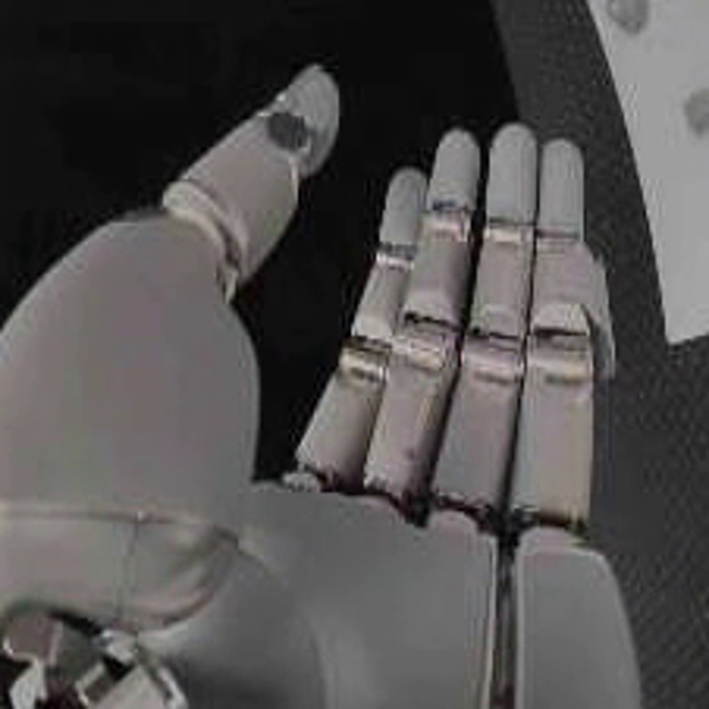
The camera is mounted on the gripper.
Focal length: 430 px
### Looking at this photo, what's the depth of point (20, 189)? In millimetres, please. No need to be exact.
~648 millimeters

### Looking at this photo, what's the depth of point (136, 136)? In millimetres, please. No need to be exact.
~695 millimeters

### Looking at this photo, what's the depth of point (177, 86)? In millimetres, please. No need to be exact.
~721 millimeters

